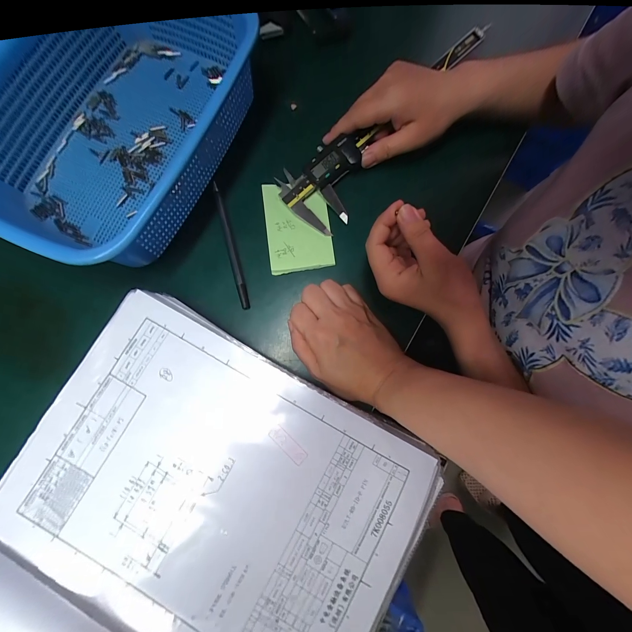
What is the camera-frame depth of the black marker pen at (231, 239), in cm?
27.7
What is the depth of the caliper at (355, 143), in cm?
28.7
